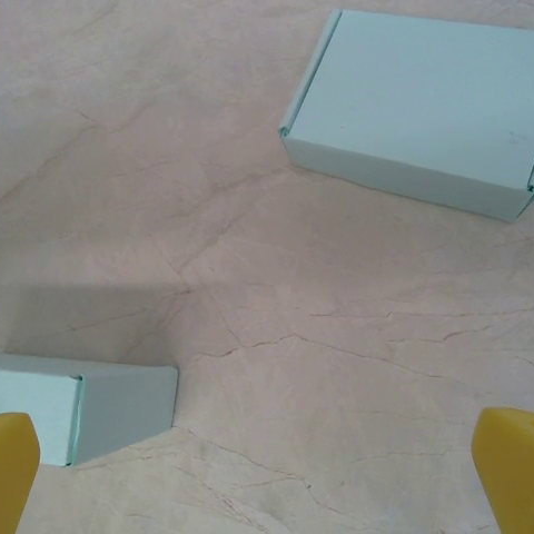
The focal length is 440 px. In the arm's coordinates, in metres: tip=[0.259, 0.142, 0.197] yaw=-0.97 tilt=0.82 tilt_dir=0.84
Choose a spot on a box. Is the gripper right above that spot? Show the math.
Box: pixel (441, 111)
Spot straight below the gripper: (331, 424)
Offset right in the image ≈ 0.081 m
Offset up in the image ≈ 0.173 m
Image right, in the arm's axes = (cos(yaw), sin(yaw)) = (cos(-0.97), sin(-0.97)) = (0.565, -0.825)
Image up, in the arm's axes = (-sin(yaw), cos(yaw)) = (0.825, 0.565)
Move = offset right × image right + offset up × image up = 0.081 × (0.565, -0.825) + 0.173 × (0.825, 0.565) = (0.188, 0.031) m
New position = tip + move = (0.259, 0.142) + (0.188, 0.031) = (0.447, 0.173) m
Length of the move = √(0.188² + 0.031²) = 0.191 m
Lined up (within 0.02 m)? 0.191 ≥ 0.02, so no
